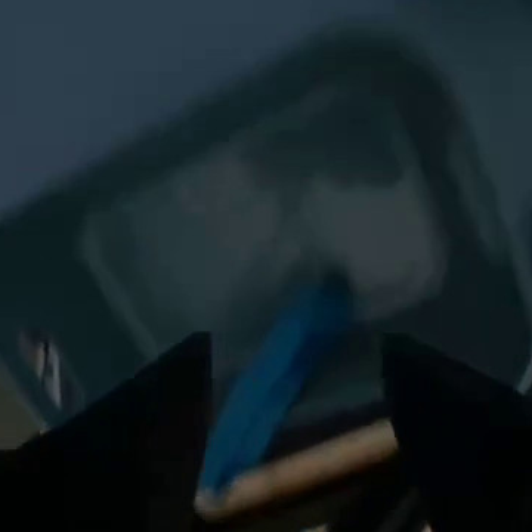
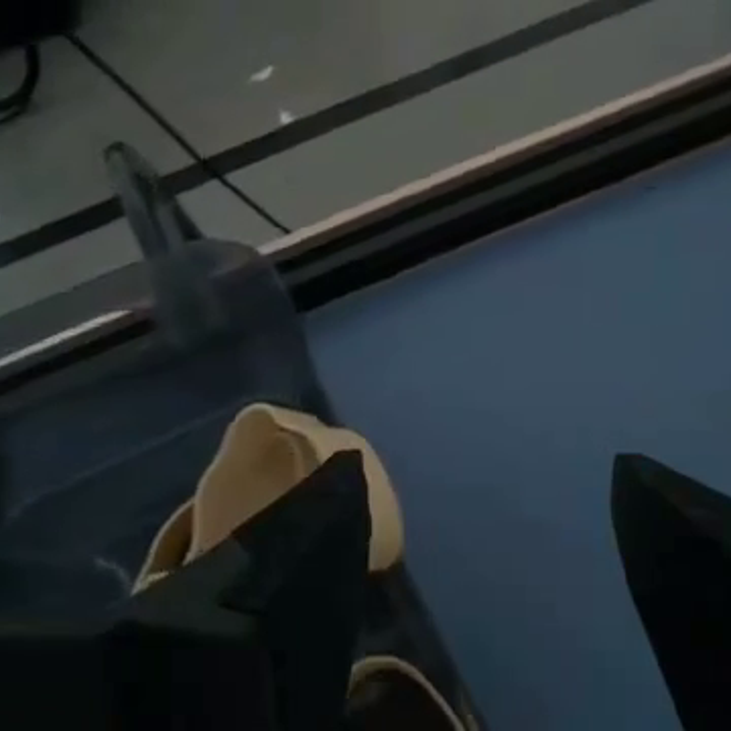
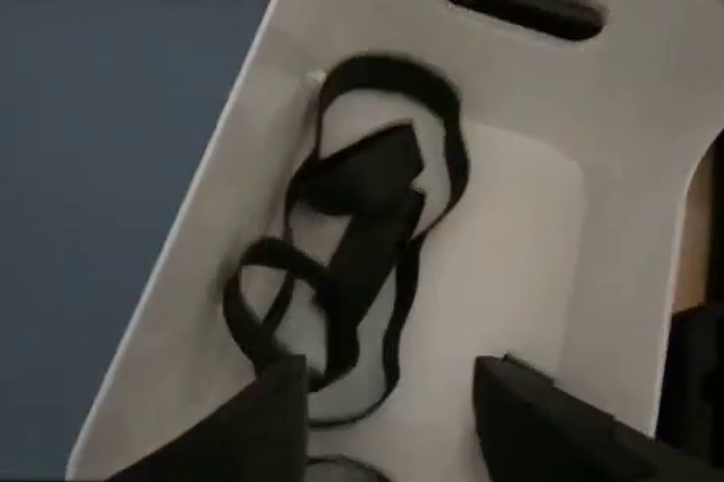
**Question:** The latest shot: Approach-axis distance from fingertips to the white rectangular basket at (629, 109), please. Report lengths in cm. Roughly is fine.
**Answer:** 10

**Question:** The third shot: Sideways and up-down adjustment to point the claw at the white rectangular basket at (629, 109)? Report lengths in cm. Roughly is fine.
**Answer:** 9 to the right; 5 up

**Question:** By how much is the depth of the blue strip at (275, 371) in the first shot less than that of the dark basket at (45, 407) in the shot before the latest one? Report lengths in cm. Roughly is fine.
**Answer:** 3

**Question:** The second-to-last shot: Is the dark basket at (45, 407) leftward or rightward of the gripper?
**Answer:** left

